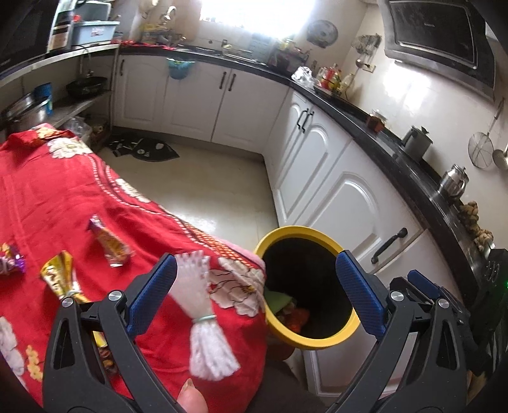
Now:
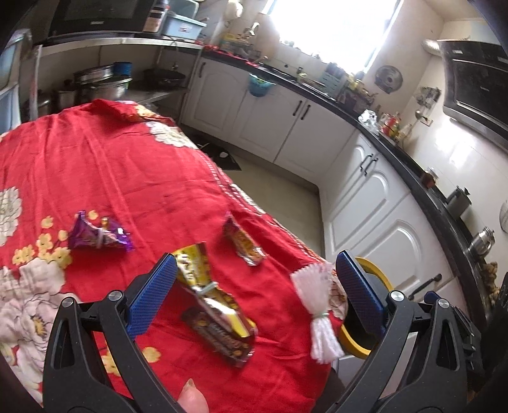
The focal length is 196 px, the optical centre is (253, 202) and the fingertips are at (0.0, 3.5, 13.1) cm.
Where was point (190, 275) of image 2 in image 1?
[56, 286]
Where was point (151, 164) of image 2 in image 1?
[42, 184]
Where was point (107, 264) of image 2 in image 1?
[14, 287]
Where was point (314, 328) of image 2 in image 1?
[192, 336]
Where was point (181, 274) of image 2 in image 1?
[50, 286]
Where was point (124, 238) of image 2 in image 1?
[20, 261]
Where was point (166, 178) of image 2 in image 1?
[50, 194]
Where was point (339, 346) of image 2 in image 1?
[230, 358]
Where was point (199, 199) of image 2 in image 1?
[76, 207]
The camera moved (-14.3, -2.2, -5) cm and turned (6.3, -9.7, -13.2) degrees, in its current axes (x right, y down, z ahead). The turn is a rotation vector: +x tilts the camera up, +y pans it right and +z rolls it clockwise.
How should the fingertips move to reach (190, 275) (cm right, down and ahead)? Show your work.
Same point in image 1: (56, 286)
Lens distortion: too large to triangulate
Depth: about 18.9 cm
Right of the camera: about -6.8 cm
Down from the camera: about 7.8 cm
From the fingertips = (right, down, depth) - fingertips = (-6.8, 7.8, 18.9) - (0.0, 3.5, 13.1) = (-6.8, 4.3, 5.8) cm
Between the fingers? no
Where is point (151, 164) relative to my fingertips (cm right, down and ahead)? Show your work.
Same point in image 1: (42, 184)
Lens distortion: too large to triangulate
Depth: about 30.1 cm
Right of the camera: about -17.6 cm
Down from the camera: about -6.5 cm
From the fingertips = (right, down, depth) - fingertips = (-17.6, -6.5, 30.1) - (0.0, 3.5, 13.1) = (-17.6, -10.0, 17.0) cm
Between the fingers? no
